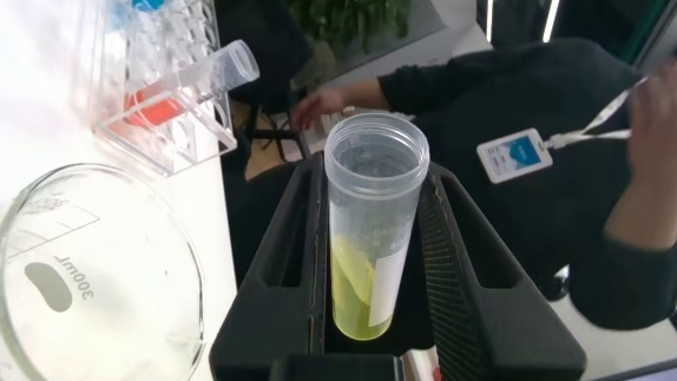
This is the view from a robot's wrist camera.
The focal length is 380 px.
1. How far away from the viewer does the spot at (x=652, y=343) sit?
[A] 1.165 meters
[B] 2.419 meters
[B] 2.419 meters
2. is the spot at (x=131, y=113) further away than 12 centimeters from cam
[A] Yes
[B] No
[A] Yes
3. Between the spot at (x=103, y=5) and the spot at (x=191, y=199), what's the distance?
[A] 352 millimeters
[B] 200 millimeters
[B] 200 millimeters
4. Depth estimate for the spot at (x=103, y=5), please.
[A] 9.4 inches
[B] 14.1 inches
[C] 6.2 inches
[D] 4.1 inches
[B] 14.1 inches
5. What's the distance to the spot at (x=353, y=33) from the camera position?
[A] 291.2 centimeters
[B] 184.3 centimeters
[A] 291.2 centimeters
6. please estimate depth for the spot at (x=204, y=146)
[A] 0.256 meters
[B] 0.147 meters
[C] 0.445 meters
[C] 0.445 meters
